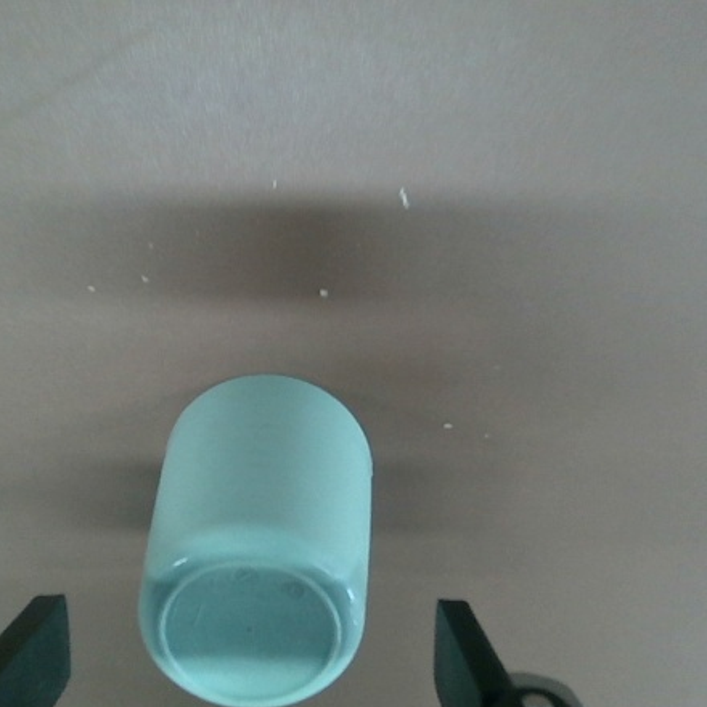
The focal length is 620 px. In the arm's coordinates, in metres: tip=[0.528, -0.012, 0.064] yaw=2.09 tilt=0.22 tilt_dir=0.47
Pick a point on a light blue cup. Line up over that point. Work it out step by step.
Light blue cup: pixel (254, 579)
Going straight down, the gripper lands at: (258, 614)
Offset right in the picture ~ 0.000 m
Offset up in the picture ~ 0.021 m
Picture right, in the arm's axes = (cos(yaw), sin(yaw)) = (cos(2.09), sin(2.09)) = (-0.496, 0.868)
Picture up, in the arm's axes = (-sin(yaw), cos(yaw)) = (-0.868, -0.496)
Move = offset right * picture right + offset up * picture up = 0.000 * (-0.496, 0.868) + 0.021 * (-0.868, -0.496) = (-0.018, -0.010) m
New position = tip + move = (0.528, -0.012) + (-0.018, -0.010) = (0.510, -0.022) m
Length of the move = sqrt((-0.018)**2 + (-0.010)**2) = 0.021 m
Already lined up (within 0.02 m)? 0.021 >= 0.02, so no
